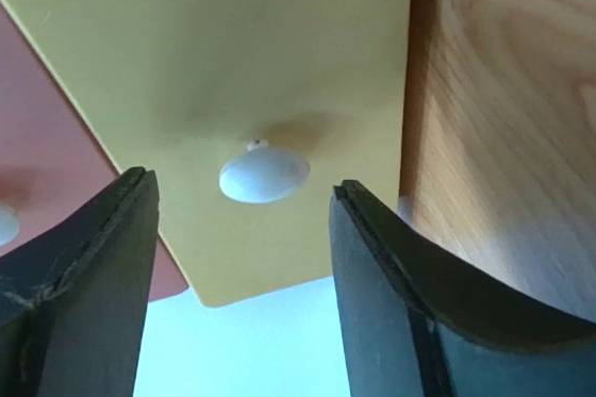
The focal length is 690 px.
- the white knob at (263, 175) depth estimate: 15.2 centimetres
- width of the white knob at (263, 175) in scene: 1.8 centimetres
